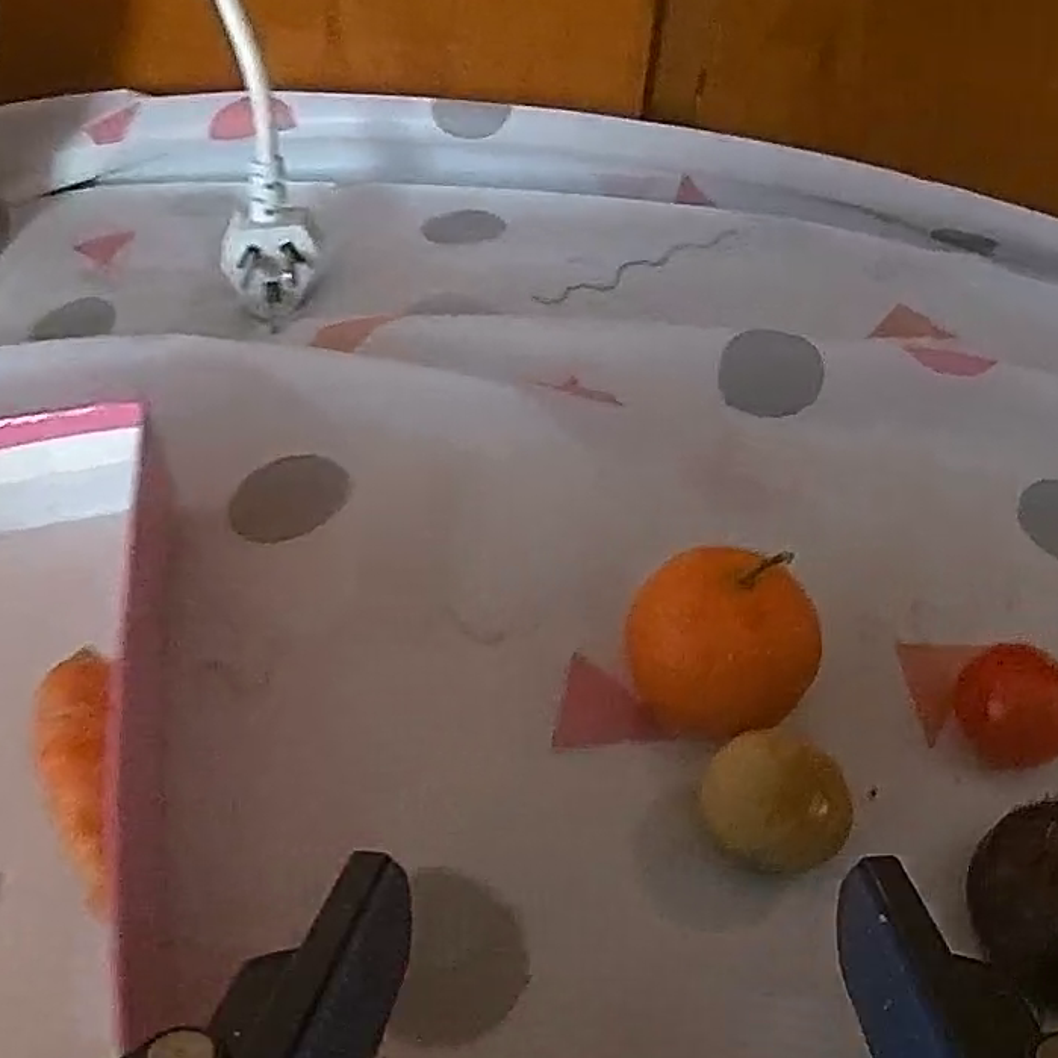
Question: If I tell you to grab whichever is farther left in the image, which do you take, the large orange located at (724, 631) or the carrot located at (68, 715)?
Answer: the carrot

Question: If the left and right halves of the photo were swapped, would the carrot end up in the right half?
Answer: yes

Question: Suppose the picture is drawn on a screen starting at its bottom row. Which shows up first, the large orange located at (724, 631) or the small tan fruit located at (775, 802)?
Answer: the small tan fruit

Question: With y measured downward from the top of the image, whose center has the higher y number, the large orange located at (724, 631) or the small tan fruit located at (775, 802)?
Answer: the small tan fruit

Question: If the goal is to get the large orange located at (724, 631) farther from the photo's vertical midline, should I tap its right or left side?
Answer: left

